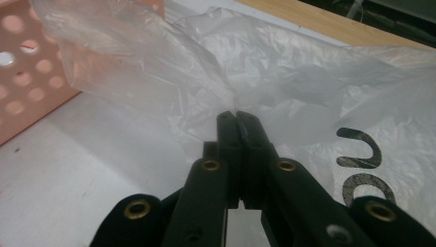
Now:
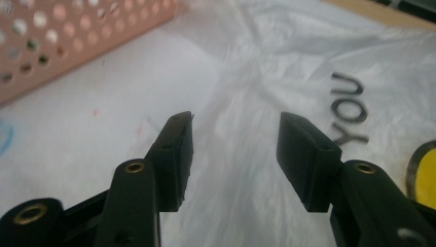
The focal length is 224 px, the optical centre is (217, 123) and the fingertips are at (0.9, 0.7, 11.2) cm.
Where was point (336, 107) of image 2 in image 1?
[352, 191]
